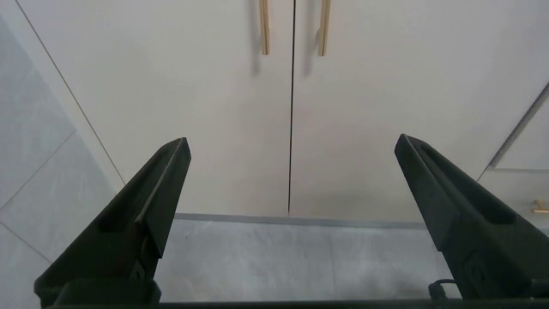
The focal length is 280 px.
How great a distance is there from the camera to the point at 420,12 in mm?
353

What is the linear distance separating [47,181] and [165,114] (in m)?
0.23

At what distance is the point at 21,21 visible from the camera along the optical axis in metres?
0.39

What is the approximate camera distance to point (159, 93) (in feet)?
1.51

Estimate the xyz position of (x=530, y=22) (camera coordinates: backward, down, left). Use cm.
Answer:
(-35.3, -17.0, -32.5)

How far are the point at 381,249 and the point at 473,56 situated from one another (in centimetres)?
50.6

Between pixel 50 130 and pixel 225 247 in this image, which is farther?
pixel 225 247

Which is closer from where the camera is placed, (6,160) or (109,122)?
(6,160)

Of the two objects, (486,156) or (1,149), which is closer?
(1,149)

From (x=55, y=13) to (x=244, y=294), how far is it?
639 millimetres

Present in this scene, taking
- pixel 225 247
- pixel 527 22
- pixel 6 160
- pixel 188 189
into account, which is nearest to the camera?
pixel 527 22

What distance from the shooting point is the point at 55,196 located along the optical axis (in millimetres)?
499

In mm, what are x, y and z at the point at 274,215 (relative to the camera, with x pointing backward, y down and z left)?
(-654, 136, 0)

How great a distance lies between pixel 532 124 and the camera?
0.45 m

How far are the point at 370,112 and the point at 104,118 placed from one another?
18.35 inches

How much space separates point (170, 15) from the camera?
37.6cm

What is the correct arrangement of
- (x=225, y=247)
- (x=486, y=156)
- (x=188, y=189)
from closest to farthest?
(x=486, y=156), (x=188, y=189), (x=225, y=247)

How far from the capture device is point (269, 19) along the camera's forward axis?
37.1cm

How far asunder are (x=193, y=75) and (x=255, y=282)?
0.50m

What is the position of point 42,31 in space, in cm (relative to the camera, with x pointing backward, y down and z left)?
(-39.8, -18.0, 33.3)

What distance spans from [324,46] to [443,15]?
0.15 meters

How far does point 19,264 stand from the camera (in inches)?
17.69

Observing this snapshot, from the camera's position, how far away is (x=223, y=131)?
503mm
